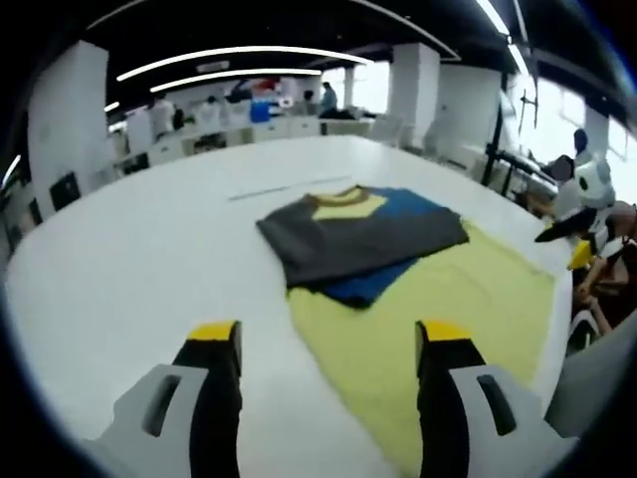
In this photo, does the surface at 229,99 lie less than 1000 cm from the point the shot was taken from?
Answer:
Yes
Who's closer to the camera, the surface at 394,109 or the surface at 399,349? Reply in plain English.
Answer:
The surface at 399,349 is closer to the camera.
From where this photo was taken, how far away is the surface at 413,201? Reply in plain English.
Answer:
Estimated at 39.0 cm.
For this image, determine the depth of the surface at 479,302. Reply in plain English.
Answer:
Estimated at 19.2 cm.
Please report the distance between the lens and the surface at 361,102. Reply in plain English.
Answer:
I'd estimate 483.5 cm.
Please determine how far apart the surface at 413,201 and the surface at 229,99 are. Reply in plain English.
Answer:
~617.7 cm
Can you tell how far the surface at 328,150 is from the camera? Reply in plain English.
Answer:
74.4 cm, roughly.
